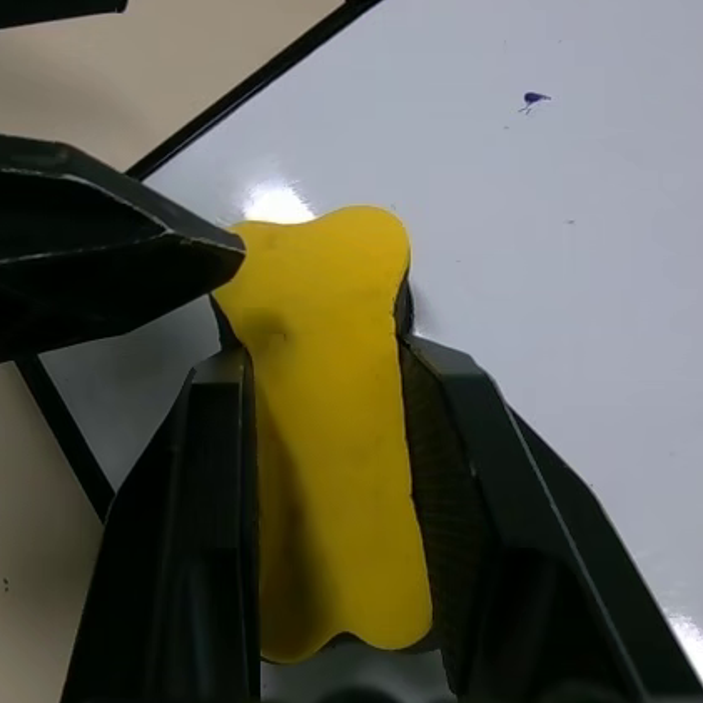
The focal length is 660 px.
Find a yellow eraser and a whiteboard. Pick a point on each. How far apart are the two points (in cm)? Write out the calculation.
Yellow eraser: pixel (308, 303), depth ≈ 10.4 cm
Whiteboard: pixel (608, 236), depth ≈ 11.5 cm
Gap across the image ≈ 5.5 cm
Depth gap = 11.5 - 10.4 = 1.1 cm
Distance = sqrt(gap across the image^2 + depth gap^2) = sqrt(5.5^2 + 1.1^2) = 5.6 cm
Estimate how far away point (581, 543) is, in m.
0.062
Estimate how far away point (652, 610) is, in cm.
5.9
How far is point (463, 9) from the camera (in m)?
0.137
